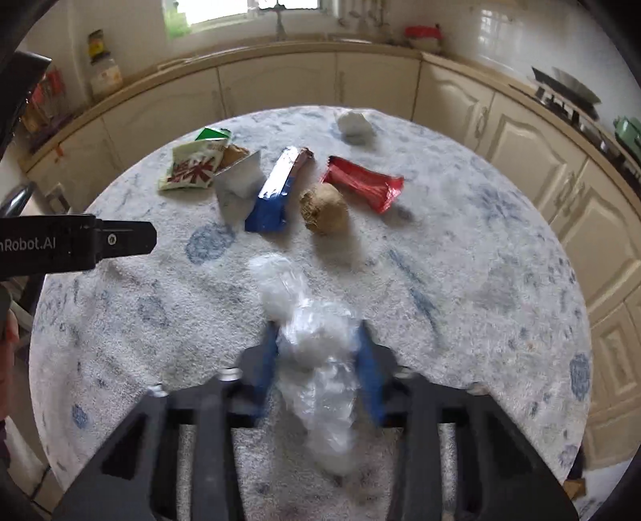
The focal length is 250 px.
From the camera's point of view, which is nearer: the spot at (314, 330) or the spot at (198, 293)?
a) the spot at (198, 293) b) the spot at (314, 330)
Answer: b
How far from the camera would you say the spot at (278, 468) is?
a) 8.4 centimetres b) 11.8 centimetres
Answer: a
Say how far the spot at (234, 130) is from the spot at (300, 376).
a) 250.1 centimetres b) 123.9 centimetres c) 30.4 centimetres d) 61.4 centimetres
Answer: c
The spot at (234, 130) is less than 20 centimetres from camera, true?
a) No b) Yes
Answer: a
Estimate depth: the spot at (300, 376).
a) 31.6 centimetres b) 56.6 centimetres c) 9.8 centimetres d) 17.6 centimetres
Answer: c
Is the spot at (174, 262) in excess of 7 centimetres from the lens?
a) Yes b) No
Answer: a
